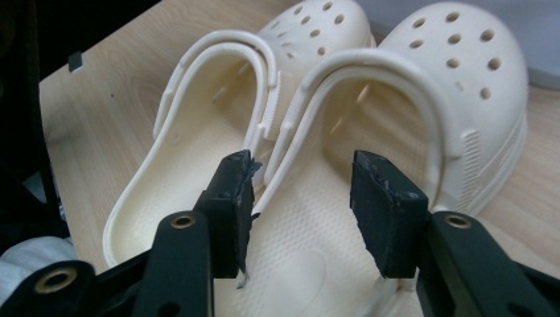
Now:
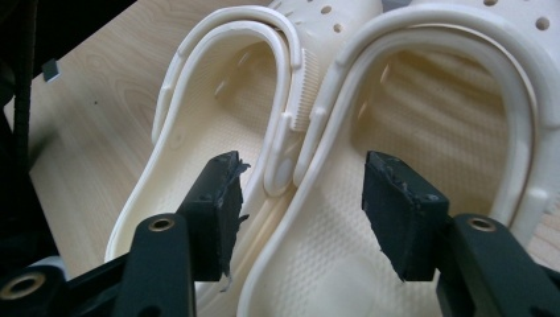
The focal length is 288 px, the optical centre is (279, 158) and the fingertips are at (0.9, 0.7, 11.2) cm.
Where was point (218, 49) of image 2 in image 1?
[214, 63]
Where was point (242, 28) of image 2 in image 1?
[232, 49]
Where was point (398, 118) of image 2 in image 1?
[369, 134]
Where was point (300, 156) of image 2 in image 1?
[270, 161]
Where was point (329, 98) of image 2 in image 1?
[296, 115]
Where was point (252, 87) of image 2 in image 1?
[248, 95]
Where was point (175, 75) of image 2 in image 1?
[176, 82]
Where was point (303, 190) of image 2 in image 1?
[269, 191]
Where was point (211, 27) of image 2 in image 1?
[208, 45]
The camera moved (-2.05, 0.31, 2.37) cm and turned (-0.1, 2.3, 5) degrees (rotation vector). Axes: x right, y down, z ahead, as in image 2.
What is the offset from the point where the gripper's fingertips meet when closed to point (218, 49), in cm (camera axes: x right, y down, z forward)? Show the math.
In image 1: (214, 63)
Lens distortion: small
With the camera's turn undone = (214, 63) rotated by (0.1, -2.3, -5) degrees = (194, 68)
Parallax in x = 194 - 218 = -24 px
Pixels from centre = 194 - 279 = -85 px
Depth = (focal length * move right - pixels from centre * move ahead) / parallax = (288 * (-2.05) - (-85) * 2.37) / (-24) = (-590.4 - (-201.45)) / (-24) = -388.95 / (-24) = 16.2 cm
Right of the camera = (x - centre x) * depth / focal length = (218 - 279) * 16.2 / 288 = -3.4 cm
Down from the camera = (y - centre y) * depth / focal length = (49 - 158) * 16.2 / 288 = -6.1 cm
Offset = (right, down, depth) - fingertips = (-3.4, -6.1, 16.2) - (0.9, 0.7, 11.2) = (-4.3, -6.8, 5.0) cm
Would the fingertips close on that exact spot? no
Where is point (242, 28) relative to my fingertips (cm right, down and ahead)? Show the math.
In image 1: (232, 49)
Lens distortion: small
With the camera's turn undone = (232, 49) rotated by (0.1, -2.3, -5) degrees = (211, 53)
Parallax in x = 211 - 242 = -31 px
Pixels from centre = 211 - 279 = -68 px
Depth = (focal length * move right - pixels from centre * move ahead) / parallax = (288 * (-2.05) - (-68) * 2.37) / (-31) = (-590.4 - (-161.16)) / (-31) = -429.24 / (-31) = 13.8 cm
Right of the camera = (x - centre x) * depth / focal length = (242 - 279) * 13.8 / 288 = -1.8 cm
Down from the camera = (y - centre y) * depth / focal length = (28 - 158) * 13.8 / 288 = -6.2 cm
Offset = (right, down, depth) - fingertips = (-1.8, -6.2, 13.8) - (0.9, 0.7, 11.2) = (-2.7, -6.9, 2.6) cm
Would the fingertips close on that exact spot? no
